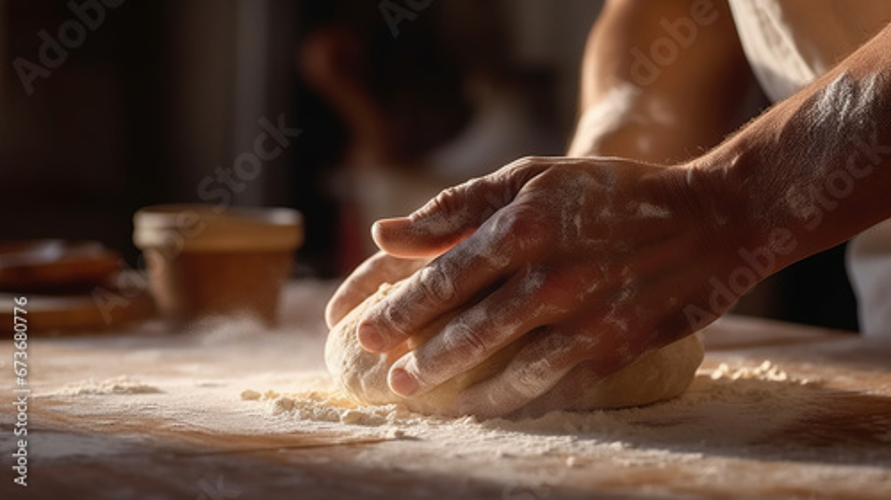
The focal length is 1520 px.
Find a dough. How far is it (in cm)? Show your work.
Position in the image: (564, 395)
Edge pixels: (325, 360), (688, 385)
Size in the image = sqrt((688 - 325)^2 + (385 - 360)^2) = 364 px
Real size ≈ 18.6 cm
Depth = focal length * real size / size in the image = 1520 * 18.6 / 364 = 77.7 cm
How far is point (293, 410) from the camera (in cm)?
76.1
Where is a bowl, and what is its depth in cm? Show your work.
Position in the image: (218, 258)
Edge pixels: (143, 257), (291, 260)
Size in the image = sqrt((291 - 143)^2 + (260 - 257)^2) = 148 px
Real size ≈ 10.4 cm
Depth = focal length * real size / size in the image = 1520 * 10.4 / 148 = 106.8 cm
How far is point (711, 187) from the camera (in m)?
0.761
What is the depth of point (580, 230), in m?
0.743
